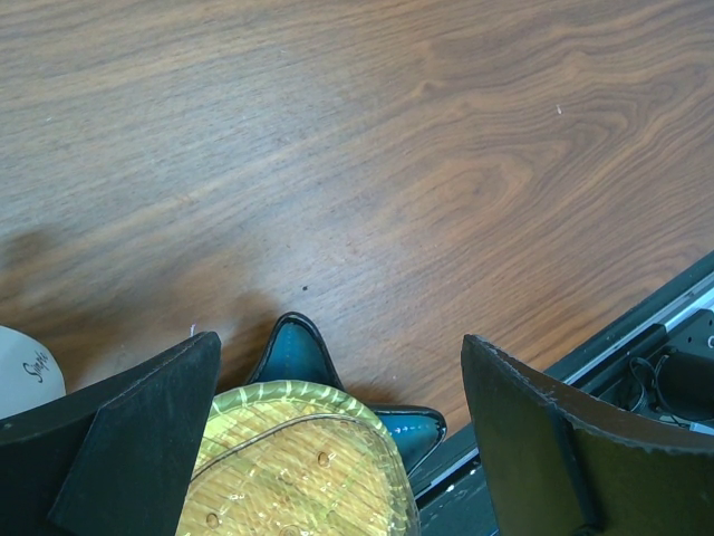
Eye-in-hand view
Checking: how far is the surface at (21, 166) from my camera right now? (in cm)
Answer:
21.3
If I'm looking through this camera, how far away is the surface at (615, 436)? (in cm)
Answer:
6.6
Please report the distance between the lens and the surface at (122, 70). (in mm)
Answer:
228
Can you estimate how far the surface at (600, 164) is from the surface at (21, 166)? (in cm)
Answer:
42.6
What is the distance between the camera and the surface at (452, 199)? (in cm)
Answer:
32.5
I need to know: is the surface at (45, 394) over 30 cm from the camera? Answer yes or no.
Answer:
No
